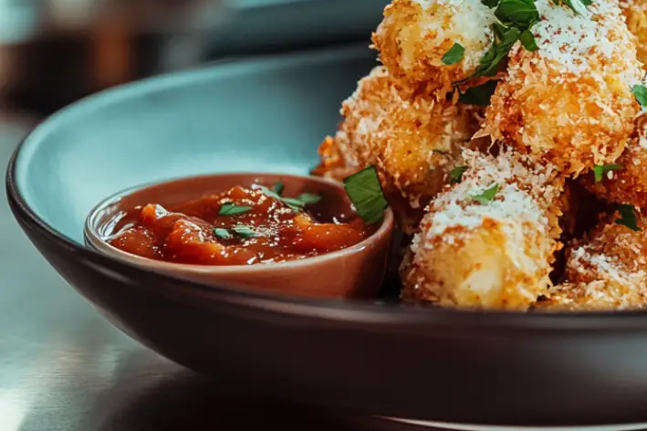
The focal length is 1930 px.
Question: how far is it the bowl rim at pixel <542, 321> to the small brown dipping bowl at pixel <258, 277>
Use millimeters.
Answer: 93 millimeters

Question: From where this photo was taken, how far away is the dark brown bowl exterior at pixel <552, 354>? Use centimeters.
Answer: 38.9 centimeters

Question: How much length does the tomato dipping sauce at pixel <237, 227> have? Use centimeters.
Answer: 6.6 centimeters

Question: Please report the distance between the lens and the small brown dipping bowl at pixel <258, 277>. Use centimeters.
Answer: 45.0 centimeters

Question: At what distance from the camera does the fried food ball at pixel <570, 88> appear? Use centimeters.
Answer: 46.1 centimeters

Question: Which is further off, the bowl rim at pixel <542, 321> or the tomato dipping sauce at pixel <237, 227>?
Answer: The tomato dipping sauce

